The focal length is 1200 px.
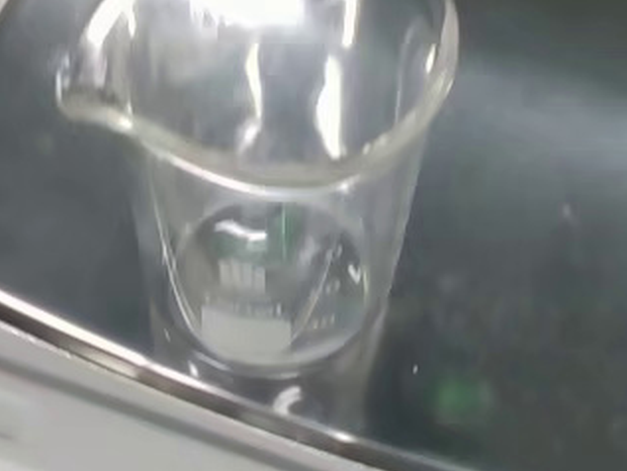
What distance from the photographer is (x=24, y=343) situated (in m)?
0.26

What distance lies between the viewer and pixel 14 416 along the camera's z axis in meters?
0.25

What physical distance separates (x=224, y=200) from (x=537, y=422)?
0.254ft

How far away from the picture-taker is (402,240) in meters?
0.26

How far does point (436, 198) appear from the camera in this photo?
0.860 feet

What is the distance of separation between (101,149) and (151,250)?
27mm

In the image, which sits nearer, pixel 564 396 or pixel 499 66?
pixel 564 396

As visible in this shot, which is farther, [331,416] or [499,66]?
[499,66]

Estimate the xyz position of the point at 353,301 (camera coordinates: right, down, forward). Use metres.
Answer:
(0.008, 0.014, 0.249)

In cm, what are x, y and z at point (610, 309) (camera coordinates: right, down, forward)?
(6.1, 1.5, 25.1)

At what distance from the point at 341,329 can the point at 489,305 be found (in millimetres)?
32

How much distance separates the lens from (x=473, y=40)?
282mm

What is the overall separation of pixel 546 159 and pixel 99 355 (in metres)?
0.11

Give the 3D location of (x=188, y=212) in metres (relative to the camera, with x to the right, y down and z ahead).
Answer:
(-0.026, -0.005, 0.250)

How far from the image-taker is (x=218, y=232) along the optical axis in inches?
9.82

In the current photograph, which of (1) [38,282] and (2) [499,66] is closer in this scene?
(1) [38,282]

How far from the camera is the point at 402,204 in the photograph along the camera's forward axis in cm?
25.7

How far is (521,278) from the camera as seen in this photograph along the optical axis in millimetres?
254

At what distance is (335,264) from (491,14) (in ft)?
0.25

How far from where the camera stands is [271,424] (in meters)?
0.24
